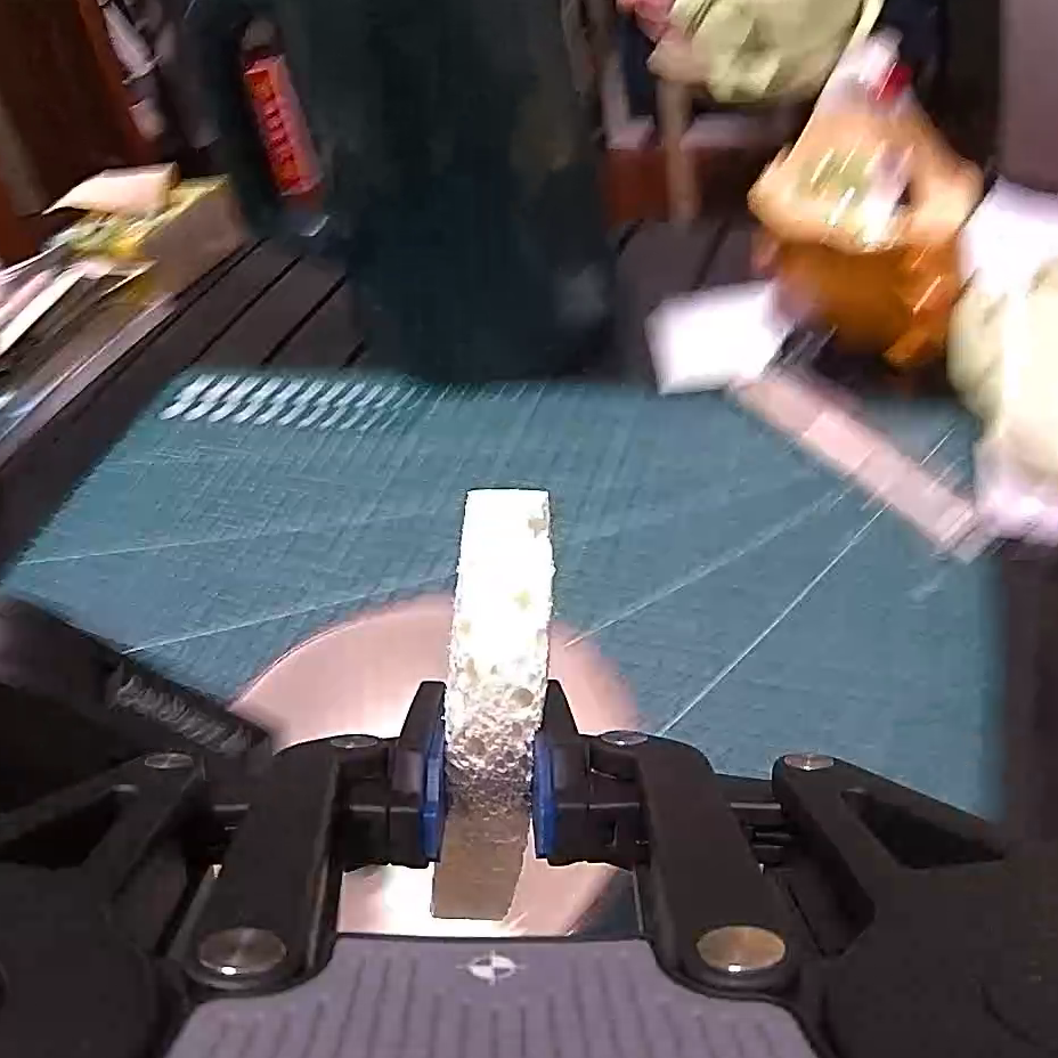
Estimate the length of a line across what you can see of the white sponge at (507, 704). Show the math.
Actual size ≈ 1.3 cm
Endpoints: (445, 700), (542, 707)
Size in pixels = √((542 - 445)² + (707 - 700)²) = 97 px
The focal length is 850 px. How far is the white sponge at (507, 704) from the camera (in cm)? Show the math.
Depth = focal length × actual size / size in pixels = 850 × 1.3 / 97 = 11.4 cm
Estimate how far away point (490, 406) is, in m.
0.383
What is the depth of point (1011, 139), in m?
1.359
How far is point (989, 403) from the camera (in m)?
0.304
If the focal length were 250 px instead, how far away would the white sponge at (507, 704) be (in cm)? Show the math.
Depth = focal length × actual size / size in pixels = 250 × 1.3 / 97 = 3.4 cm
